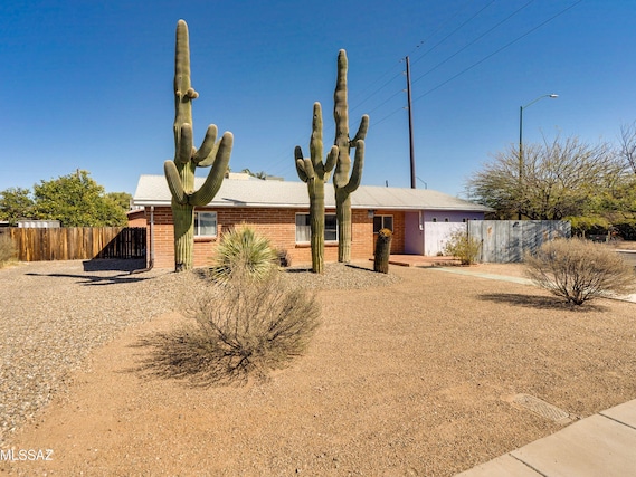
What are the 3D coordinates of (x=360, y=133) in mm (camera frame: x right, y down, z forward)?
(1593, -3962, 12626)

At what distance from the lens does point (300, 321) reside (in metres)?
4.50

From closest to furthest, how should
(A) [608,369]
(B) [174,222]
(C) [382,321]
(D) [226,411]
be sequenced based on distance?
(D) [226,411]
(A) [608,369]
(C) [382,321]
(B) [174,222]

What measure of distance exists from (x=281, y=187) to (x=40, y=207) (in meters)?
25.1

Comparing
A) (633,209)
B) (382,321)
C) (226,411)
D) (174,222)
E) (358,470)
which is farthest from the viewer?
(633,209)

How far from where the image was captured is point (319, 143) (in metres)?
11.3

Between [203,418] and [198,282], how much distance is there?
6.41 meters

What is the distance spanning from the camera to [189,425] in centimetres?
305

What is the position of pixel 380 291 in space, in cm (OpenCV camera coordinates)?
(175, 147, 940)

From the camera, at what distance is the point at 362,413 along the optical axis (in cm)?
328

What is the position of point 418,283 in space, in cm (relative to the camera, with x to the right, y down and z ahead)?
(316, 140, 1060)

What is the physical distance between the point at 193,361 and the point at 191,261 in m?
6.44

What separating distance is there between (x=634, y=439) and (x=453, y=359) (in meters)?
1.93

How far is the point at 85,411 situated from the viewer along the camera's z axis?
326 centimetres

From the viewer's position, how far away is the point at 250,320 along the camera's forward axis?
13.8ft

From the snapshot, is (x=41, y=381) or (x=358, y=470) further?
(x=41, y=381)

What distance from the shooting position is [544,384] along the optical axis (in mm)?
3889

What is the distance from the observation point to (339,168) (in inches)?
495

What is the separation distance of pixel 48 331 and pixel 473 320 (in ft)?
24.6

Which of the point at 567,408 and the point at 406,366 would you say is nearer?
the point at 567,408

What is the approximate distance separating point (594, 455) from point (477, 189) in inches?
904

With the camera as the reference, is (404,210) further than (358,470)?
Yes

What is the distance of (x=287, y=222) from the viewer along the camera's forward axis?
1508 cm
